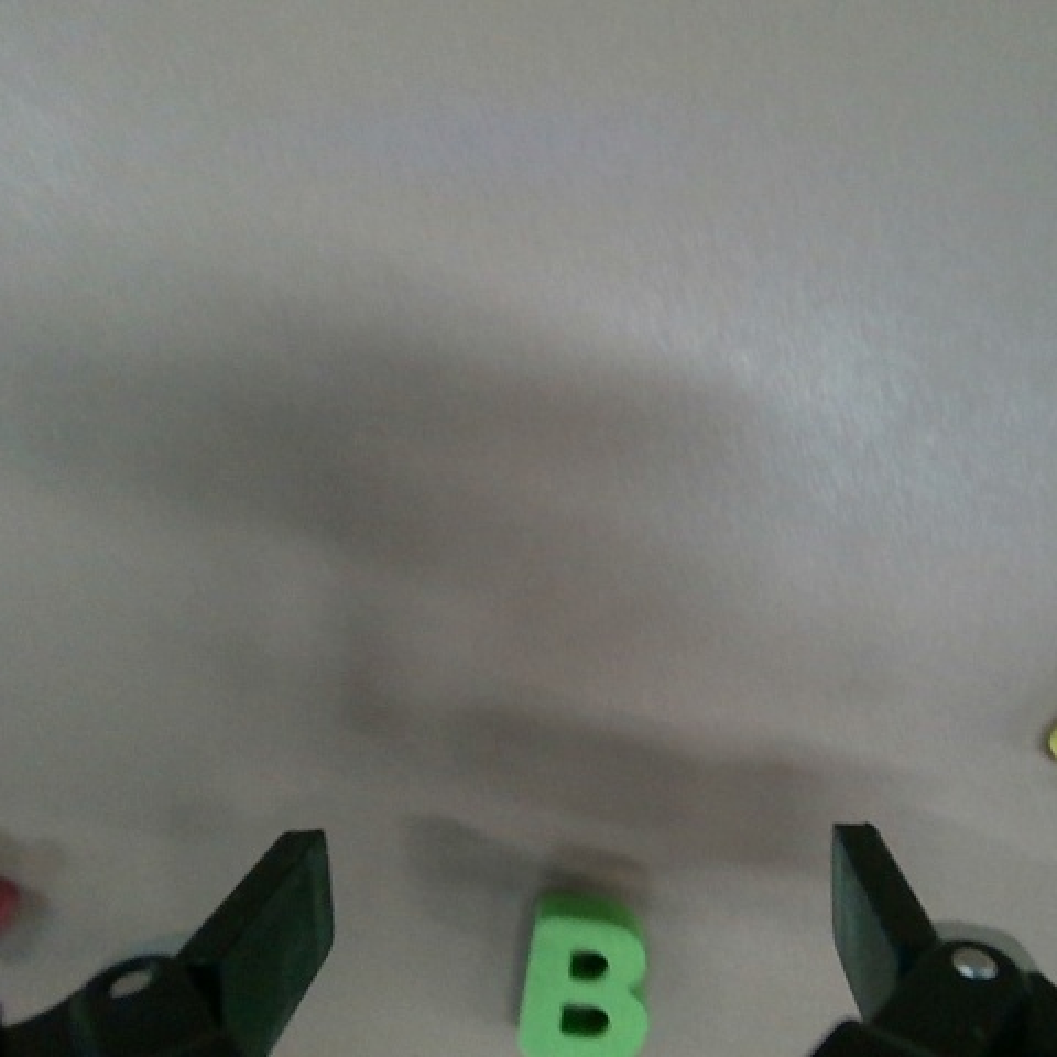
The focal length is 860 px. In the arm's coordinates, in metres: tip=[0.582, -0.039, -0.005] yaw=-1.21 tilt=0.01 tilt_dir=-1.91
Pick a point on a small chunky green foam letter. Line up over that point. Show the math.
Small chunky green foam letter: pixel (582, 1000)
Going straight down, the gripper lands at: (582, 837)
Gap right in the picture ≈ -0.001 m
Gap up in the picture ≈ -0.030 m
Picture right, in the arm's axes = (cos(yaw), sin(yaw)) = (cos(-1.21), sin(-1.21)) = (0.353, -0.936)
Picture up, in the arm's axes = (-sin(yaw), cos(yaw)) = (0.936, 0.353)
Move = gap right * picture right + gap up * picture up = -0.001 * (0.353, -0.936) + (-0.030) * (0.936, 0.353) = (-0.028, -0.010) m
New position = tip + move = (0.582, -0.039) + (-0.028, -0.010) = (0.554, -0.049) m
Length of the move = sqrt((-0.028)^2 + (-0.010)^2) = 0.030 m
Already lined up (within 0.02 m)? 0.030 >= 0.02, so no
